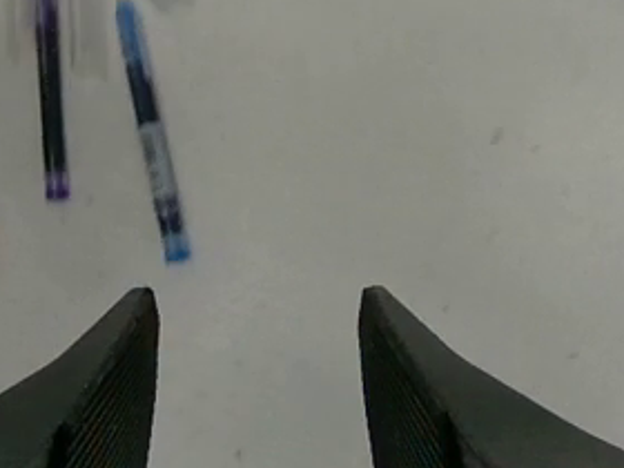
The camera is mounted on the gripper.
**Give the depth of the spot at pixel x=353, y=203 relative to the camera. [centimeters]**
approx. 34.6 cm

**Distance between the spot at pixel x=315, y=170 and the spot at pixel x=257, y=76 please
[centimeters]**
approx. 4.6 cm

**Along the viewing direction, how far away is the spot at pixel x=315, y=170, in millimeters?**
approx. 350 mm

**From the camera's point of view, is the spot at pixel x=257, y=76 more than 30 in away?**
no

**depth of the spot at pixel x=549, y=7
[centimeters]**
approx. 33.1 cm

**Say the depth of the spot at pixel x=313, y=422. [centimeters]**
approx. 34.8 cm

